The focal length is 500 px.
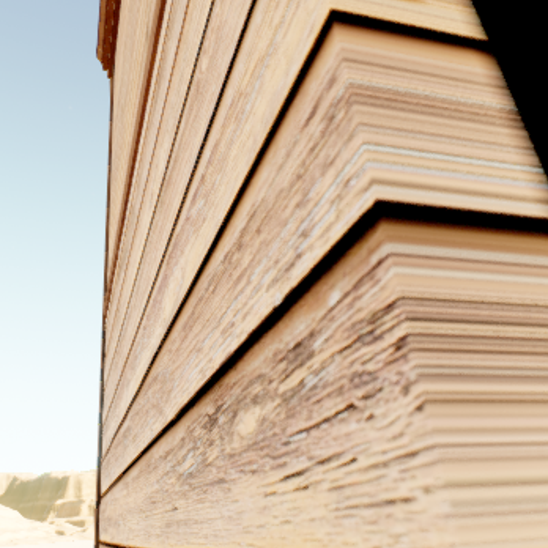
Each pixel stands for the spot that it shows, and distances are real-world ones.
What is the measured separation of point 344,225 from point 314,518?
0.29 metres

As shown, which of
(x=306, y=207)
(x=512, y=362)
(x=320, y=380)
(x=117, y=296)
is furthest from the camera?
(x=117, y=296)

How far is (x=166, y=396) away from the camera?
1310 millimetres

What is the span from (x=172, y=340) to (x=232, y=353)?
519 mm

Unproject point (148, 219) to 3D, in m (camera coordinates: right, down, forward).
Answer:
(-0.48, -0.21, 1.87)

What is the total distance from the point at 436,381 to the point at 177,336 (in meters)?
0.91

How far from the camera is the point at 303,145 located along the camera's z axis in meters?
0.60

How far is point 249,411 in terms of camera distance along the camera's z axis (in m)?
0.71

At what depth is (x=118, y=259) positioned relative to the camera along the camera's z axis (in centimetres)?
319

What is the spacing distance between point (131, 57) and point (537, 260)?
10.7ft

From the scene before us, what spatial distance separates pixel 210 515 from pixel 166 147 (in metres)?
1.12

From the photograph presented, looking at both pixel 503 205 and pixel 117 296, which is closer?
pixel 503 205

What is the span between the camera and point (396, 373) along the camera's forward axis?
16.1 inches

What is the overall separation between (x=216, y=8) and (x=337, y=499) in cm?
97

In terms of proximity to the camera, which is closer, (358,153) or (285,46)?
(358,153)

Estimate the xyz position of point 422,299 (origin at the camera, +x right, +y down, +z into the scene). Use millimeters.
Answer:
(113, 21, 417)

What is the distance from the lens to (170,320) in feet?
4.31

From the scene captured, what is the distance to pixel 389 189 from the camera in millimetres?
462

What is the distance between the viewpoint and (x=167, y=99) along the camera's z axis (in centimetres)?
161

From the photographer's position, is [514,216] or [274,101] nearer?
[514,216]

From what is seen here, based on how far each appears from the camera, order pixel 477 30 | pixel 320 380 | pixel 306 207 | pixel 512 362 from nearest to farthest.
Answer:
pixel 512 362 < pixel 320 380 < pixel 306 207 < pixel 477 30

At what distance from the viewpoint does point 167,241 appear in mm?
1439

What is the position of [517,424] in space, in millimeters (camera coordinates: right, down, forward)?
(173, 110, 395)
